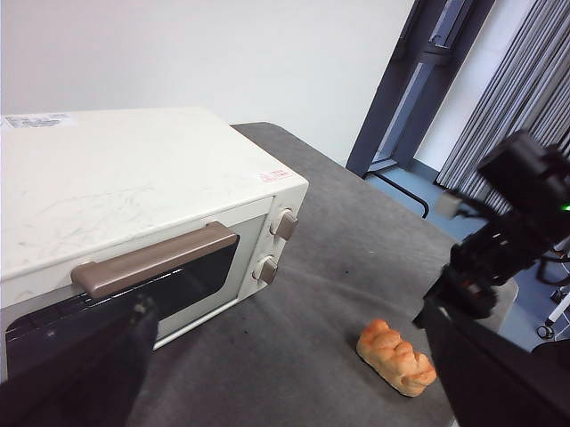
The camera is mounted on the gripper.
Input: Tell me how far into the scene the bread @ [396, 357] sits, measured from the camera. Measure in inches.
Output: about 20.6 inches
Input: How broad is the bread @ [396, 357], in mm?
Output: about 59 millimeters
